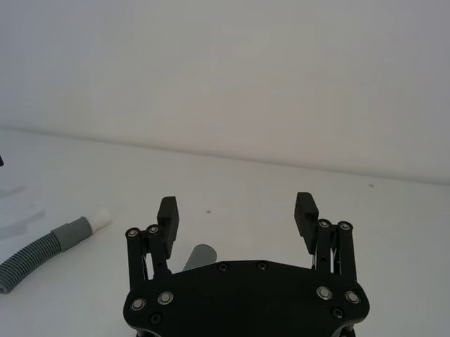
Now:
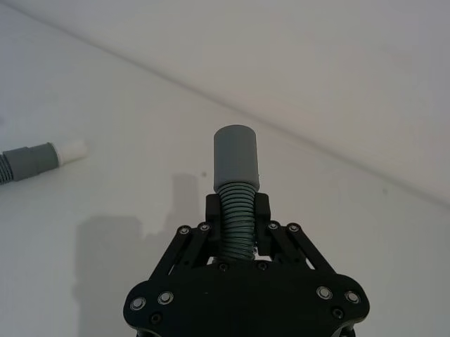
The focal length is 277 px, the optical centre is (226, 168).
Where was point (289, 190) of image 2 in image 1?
[280, 205]
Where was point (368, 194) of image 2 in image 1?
[349, 191]
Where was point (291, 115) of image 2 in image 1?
[269, 149]
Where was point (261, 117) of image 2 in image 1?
[246, 158]
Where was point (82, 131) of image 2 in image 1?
[105, 206]
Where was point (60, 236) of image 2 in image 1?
[104, 281]
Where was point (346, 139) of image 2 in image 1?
[319, 154]
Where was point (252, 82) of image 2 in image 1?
[230, 133]
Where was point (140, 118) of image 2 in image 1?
[147, 184]
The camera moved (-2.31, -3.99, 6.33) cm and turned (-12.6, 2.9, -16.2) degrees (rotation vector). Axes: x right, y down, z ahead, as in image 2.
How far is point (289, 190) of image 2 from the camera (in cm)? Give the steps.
Same point in image 1: (280, 205)
Lens distortion: small
With the camera's turn undone = (280, 205) rotated by (12.6, -2.9, 16.2) degrees = (262, 156)
Parallax in y = 156 - 190 = -34 px
Pixels from centre = 156 - 168 = -12 px
Depth = (focal length * move down - pixels from centre * move ahead) / parallax = (277 * (-3.99) - (-12) * 6.33) / (-34) = (-1105.23 - (-75.96)) / (-34) = -1029.27 / (-34) = 30.3 cm
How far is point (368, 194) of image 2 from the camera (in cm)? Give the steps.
Same point in image 1: (349, 191)
Lens distortion: small
With the camera's turn undone = (349, 191) rotated by (12.6, -2.9, 16.2) degrees = (329, 162)
Parallax in x = 329 - 368 = -39 px
Pixels from centre = 329 - 226 = 103 px
Depth = (focal length * move right - pixels from centre * move ahead) / parallax = (277 * (-2.31) - 103 * 6.33) / (-39) = (-639.87 - 651.99) / (-39) = -1291.86 / (-39) = 33.1 cm
